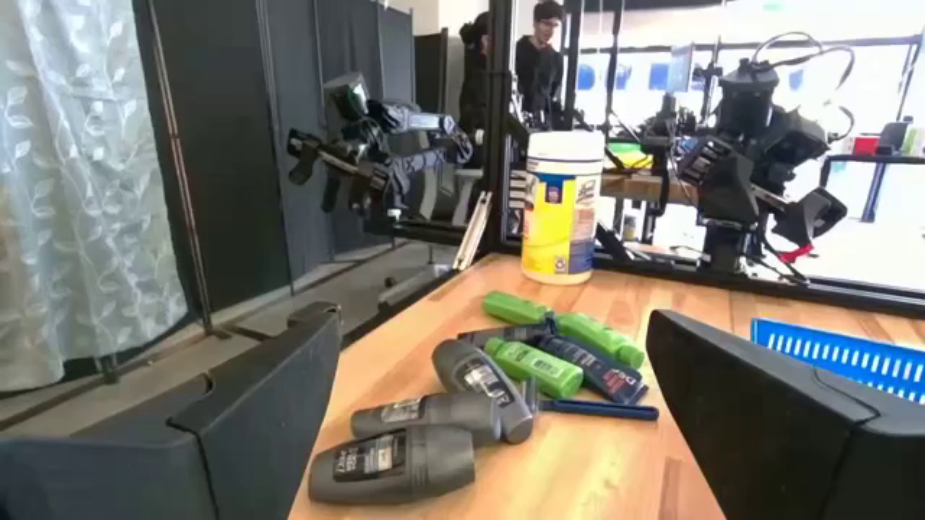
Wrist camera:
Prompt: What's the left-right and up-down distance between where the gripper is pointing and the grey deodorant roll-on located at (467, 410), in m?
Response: Go 0.006 m left and 0.168 m down.

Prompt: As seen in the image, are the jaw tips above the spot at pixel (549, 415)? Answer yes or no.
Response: Yes.

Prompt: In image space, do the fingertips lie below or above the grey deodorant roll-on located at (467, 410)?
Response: The fingertips appear above the grey deodorant roll-on located at (467, 410) in the frame.

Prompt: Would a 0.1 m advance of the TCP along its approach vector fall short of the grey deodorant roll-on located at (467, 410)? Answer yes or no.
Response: Yes.

